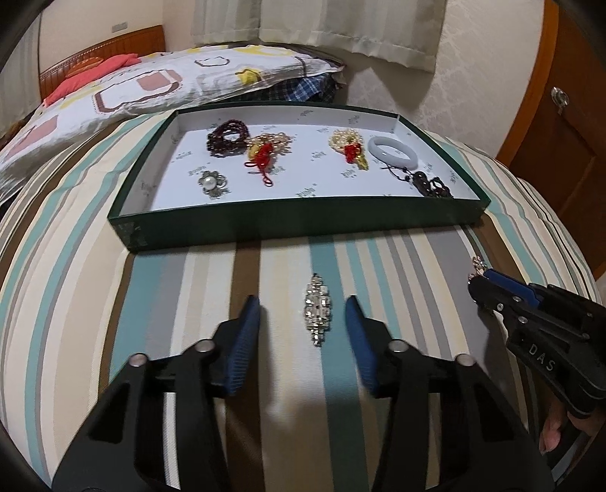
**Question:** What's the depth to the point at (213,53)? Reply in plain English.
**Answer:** The estimated depth of the point at (213,53) from the camera is 25.3 inches.

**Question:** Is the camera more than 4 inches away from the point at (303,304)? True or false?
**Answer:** True

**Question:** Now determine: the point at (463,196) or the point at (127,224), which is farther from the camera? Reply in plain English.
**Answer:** In this photo, of the point at (463,196) and the point at (127,224), the more distant one is the point at (463,196).

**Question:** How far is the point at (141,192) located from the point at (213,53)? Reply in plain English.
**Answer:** The point at (141,192) and the point at (213,53) sit about 35.3 inches from each other.

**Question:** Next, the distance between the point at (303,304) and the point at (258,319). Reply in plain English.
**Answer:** The segment joining the point at (303,304) and the point at (258,319) has a length of 1.1 inches.

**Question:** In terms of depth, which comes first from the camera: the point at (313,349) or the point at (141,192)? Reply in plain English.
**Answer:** For the point at (313,349) versus the point at (141,192), closer to the camera is the point at (313,349).

